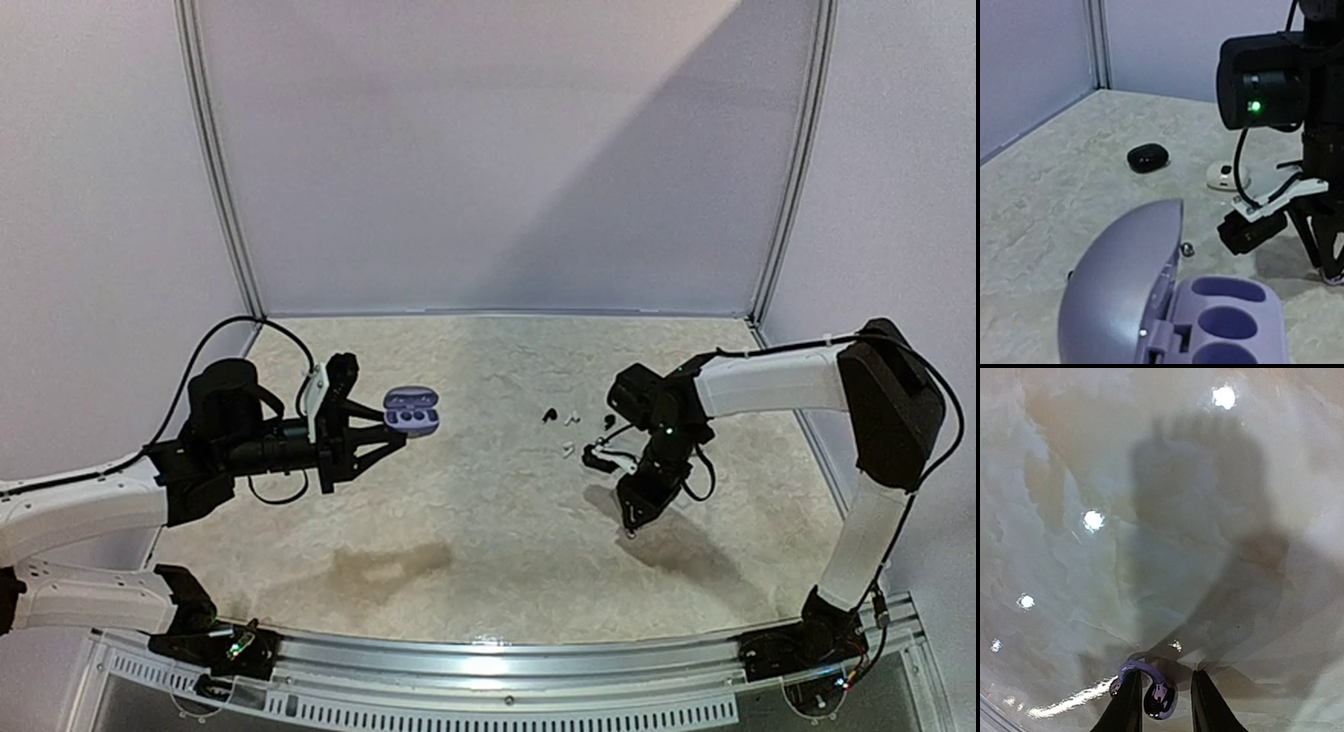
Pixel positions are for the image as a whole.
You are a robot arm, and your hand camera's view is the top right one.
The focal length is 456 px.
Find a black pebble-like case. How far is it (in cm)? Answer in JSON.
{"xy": [1146, 157], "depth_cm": 60.7}
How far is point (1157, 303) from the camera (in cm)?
8.9
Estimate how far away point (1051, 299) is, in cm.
41.9
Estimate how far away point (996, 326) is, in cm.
39.0
